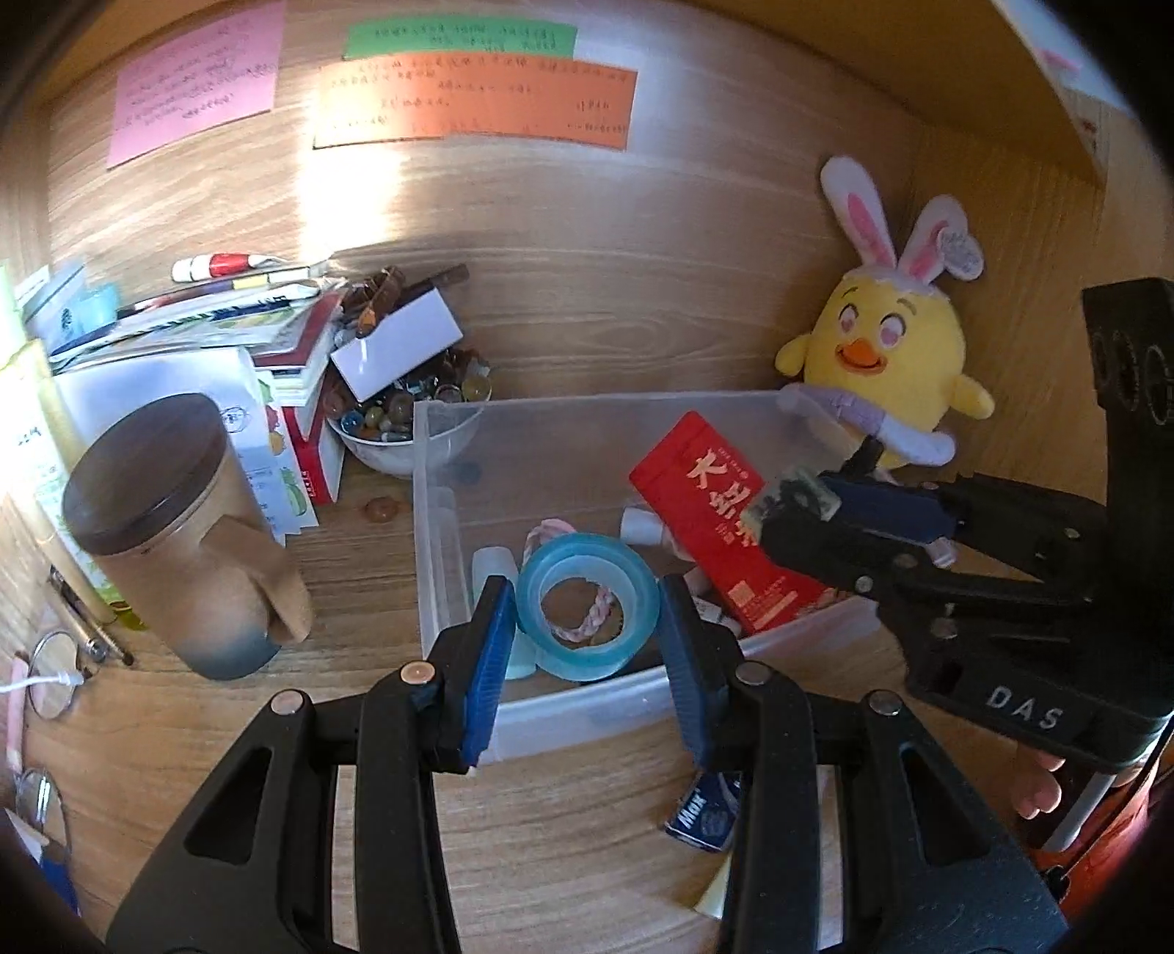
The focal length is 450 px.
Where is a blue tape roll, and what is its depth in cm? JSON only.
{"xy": [593, 558], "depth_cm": 12.2}
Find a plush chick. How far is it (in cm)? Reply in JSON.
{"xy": [886, 339], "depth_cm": 28.6}
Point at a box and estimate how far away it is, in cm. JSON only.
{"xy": [536, 459], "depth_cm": 25.9}
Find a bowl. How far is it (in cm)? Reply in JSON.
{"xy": [393, 459], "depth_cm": 24.2}
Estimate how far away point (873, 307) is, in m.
0.294
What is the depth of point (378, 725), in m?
0.061
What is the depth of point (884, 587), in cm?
9.5
